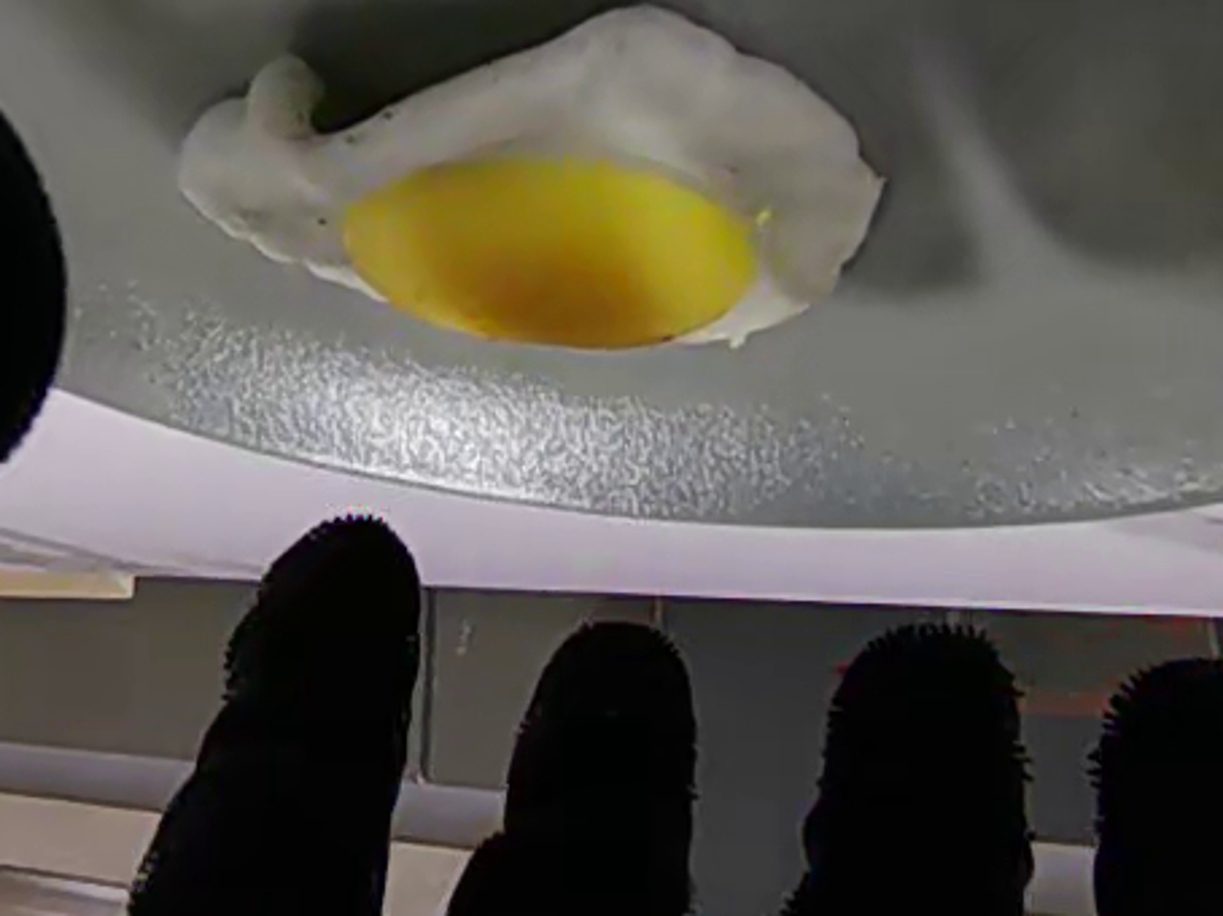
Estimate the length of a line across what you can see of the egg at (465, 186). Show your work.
Physical size ≈ 7.3 cm
Opposite edges: (190, 200), (871, 167)
Apparent size = √((871 − 190)² + (200 − 167)²) = 682 px
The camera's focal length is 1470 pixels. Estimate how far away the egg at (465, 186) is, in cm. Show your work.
Distance = focal length × physical size / apparent size = 1470 × 7.3 / 682 = 15.7 cm
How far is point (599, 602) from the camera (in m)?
0.431
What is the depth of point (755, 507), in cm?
21.8
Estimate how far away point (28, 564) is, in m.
0.540
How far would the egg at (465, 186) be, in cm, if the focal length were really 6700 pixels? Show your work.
Distance = focal length × physical size / apparent size = 6700 × 7.3 / 682 = 71.7 cm
